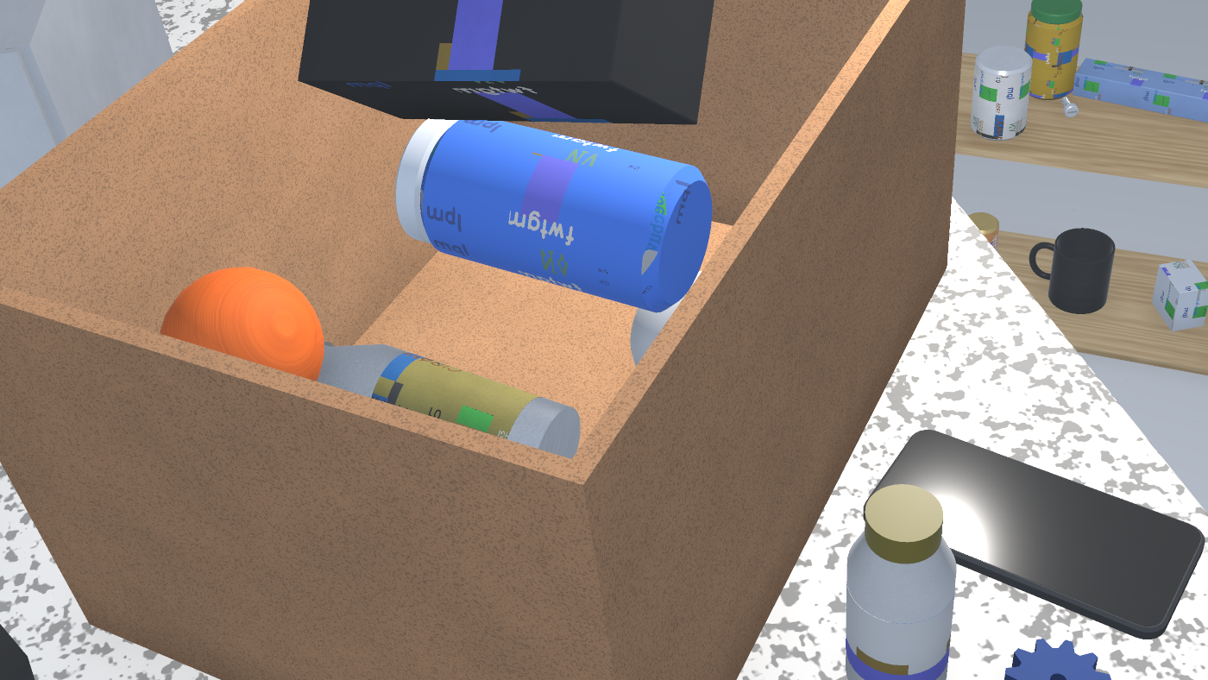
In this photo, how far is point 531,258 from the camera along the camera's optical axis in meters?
0.695

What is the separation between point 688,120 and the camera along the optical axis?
64.0 centimetres

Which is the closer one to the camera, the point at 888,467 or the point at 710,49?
the point at 888,467

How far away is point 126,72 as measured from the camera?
800mm

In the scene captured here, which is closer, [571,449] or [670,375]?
[670,375]

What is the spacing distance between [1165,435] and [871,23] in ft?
4.663

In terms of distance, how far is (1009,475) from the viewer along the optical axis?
27.31 inches

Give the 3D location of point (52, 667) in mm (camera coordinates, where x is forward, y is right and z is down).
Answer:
(677, -260, 155)

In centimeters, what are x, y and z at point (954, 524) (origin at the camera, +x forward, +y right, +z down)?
(67.5, 16.5, 8.7)

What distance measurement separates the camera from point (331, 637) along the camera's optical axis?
577 millimetres

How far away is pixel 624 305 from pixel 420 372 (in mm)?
211

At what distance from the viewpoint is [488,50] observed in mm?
617

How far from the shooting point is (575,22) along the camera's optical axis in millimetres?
594

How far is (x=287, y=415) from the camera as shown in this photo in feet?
1.583

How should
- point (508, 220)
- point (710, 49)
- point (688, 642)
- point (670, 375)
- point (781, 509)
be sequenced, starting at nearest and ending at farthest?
1. point (670, 375)
2. point (688, 642)
3. point (781, 509)
4. point (508, 220)
5. point (710, 49)

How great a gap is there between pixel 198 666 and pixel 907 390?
1.249ft

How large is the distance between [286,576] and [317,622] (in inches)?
1.03
